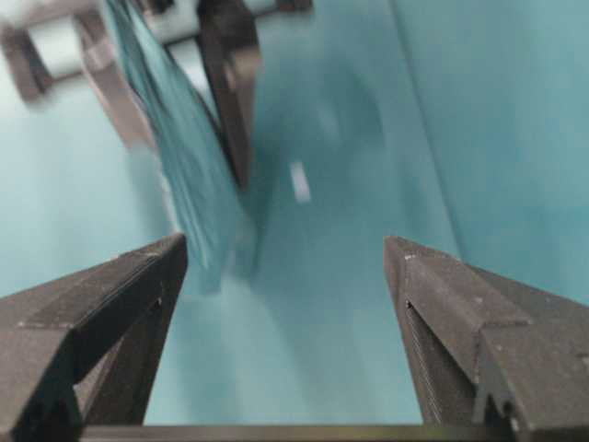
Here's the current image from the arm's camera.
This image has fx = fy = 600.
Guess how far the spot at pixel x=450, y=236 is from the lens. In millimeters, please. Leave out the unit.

378

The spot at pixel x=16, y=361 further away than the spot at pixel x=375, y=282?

no

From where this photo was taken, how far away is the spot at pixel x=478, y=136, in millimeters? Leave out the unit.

386

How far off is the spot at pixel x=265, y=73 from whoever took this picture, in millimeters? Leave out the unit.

388

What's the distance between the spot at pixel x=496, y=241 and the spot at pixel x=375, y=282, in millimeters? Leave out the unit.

81

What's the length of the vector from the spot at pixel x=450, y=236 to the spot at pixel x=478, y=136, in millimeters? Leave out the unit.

67

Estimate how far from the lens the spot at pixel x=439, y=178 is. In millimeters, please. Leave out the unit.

382

